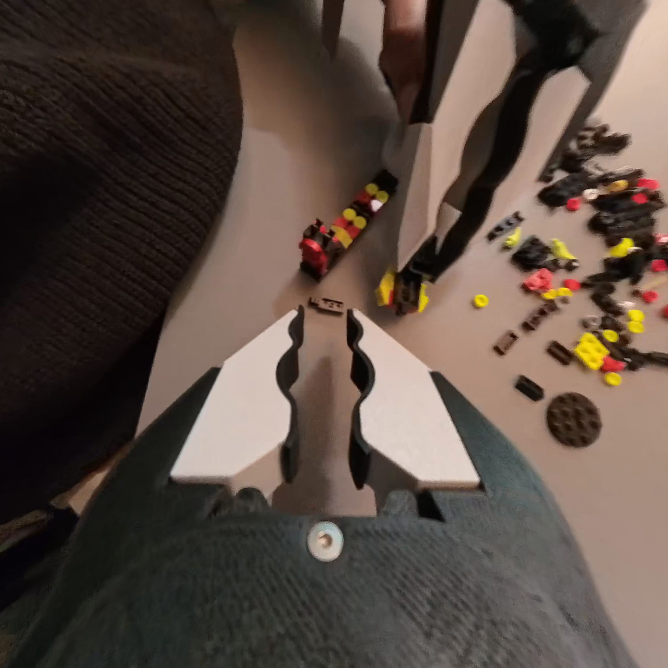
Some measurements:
Checking: how far is the surface at 90,67 from my camera right now?
118 mm
Of the two, the surface at 536,296 and the surface at 262,372, which is closest to the camera?
The surface at 262,372
what is distance of the surface at 396,247 to the camera
152 mm
dist the surface at 90,67 to the surface at 396,247?
149 mm
